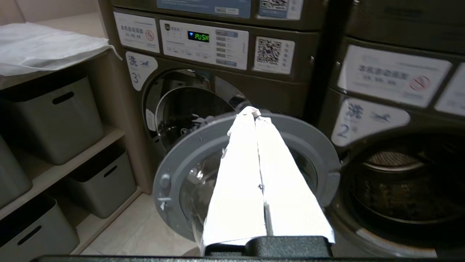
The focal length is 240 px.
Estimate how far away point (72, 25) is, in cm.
102.3
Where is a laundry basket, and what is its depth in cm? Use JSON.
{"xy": [100, 184], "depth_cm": 112.9}
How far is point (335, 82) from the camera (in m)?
0.589
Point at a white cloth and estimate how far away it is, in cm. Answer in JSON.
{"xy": [39, 48], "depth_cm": 78.1}
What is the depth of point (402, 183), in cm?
117.6
